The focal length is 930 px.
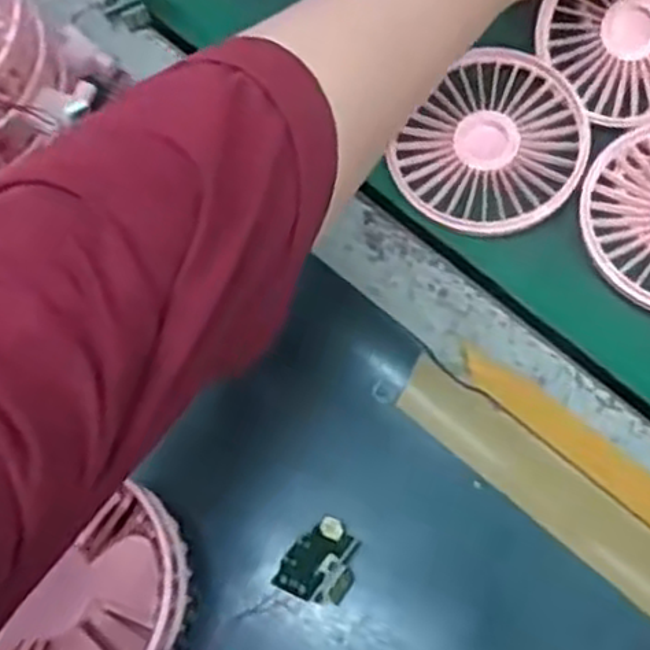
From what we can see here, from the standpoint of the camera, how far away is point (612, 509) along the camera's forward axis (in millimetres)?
352

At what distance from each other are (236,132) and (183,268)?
4.1 cm

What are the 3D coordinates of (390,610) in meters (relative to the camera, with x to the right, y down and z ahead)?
(0.025, 0.106, 0.359)

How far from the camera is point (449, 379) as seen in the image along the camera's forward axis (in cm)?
37.4

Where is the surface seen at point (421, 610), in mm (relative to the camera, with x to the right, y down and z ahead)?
(37, 106, 358)

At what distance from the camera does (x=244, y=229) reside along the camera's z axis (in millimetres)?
261

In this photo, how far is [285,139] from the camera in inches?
10.67

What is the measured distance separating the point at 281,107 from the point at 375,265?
13.2 centimetres

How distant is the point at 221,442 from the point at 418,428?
0.092 metres

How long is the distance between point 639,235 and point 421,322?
0.100 meters

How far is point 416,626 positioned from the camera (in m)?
0.357

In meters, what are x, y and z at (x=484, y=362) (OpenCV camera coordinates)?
(0.065, 0.015, 0.375)

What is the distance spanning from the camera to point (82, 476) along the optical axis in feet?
0.771

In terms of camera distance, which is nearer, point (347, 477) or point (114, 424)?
point (114, 424)

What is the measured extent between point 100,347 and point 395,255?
0.600 ft

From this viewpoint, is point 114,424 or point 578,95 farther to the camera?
point 578,95

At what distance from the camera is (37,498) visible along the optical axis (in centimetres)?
21.7

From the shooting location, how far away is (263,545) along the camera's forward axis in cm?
37.6

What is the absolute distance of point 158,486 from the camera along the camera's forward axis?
0.411m
